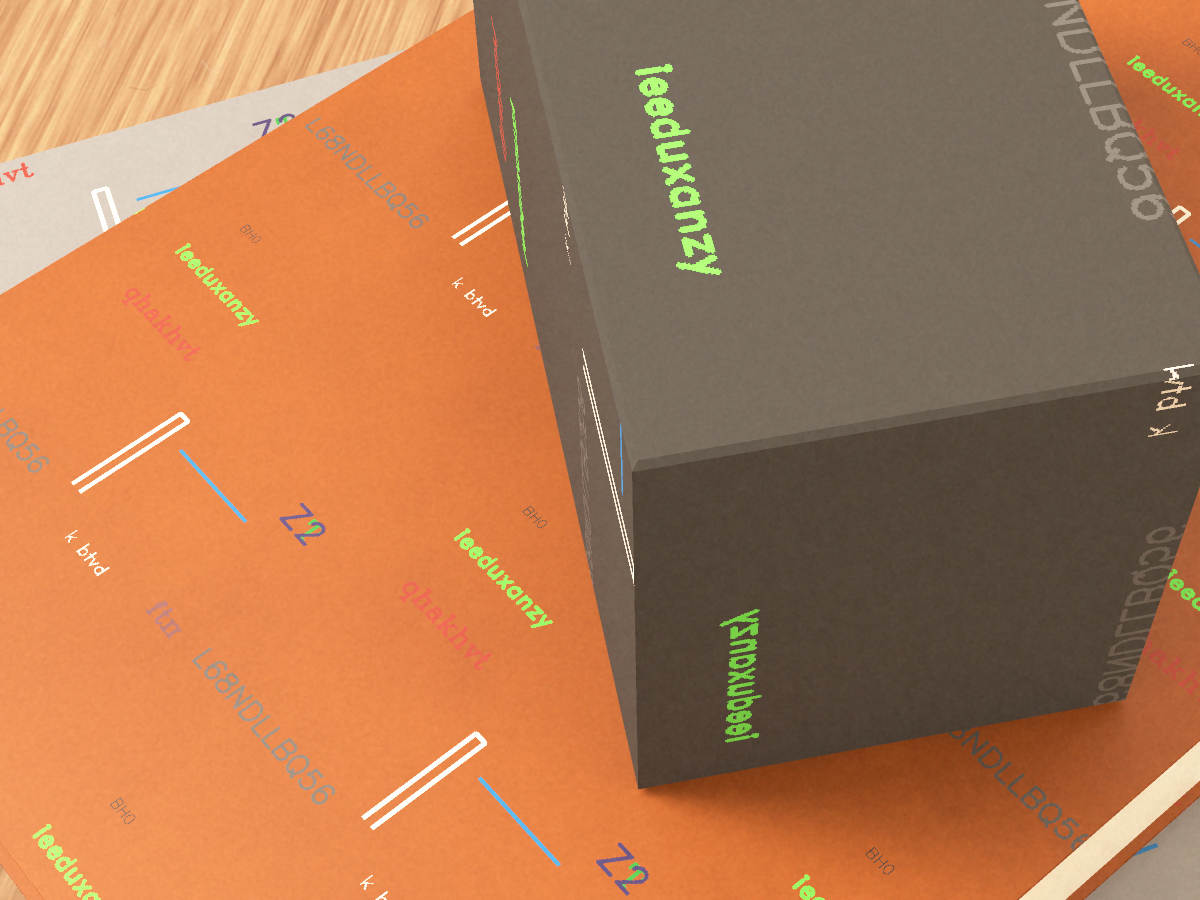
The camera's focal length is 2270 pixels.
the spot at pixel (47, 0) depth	460 mm.
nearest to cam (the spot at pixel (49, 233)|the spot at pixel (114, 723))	The spot at pixel (114, 723).
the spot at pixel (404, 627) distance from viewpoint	310 mm.
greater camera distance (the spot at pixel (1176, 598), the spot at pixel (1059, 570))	The spot at pixel (1176, 598).
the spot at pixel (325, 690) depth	304 mm.
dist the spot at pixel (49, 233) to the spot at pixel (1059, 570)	197 mm.
